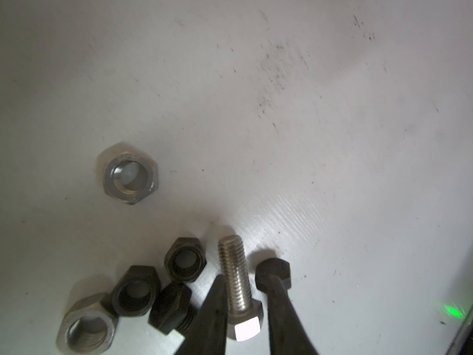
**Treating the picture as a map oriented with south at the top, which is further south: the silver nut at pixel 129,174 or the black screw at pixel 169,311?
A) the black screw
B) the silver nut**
B

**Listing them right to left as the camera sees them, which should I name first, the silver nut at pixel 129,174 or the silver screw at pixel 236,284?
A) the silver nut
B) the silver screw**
B

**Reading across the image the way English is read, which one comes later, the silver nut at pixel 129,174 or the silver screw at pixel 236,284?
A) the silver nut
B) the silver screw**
B

